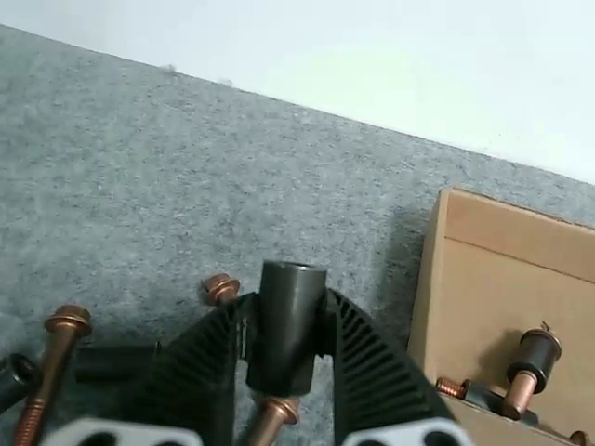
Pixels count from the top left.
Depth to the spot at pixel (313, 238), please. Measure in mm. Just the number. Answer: 286
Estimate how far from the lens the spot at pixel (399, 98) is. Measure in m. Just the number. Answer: 0.407
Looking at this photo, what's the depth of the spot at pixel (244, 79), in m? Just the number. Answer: 0.431
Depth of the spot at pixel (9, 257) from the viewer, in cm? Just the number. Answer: 23.2
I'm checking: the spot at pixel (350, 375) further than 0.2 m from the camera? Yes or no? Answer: no
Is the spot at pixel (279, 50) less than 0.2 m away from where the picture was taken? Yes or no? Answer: no
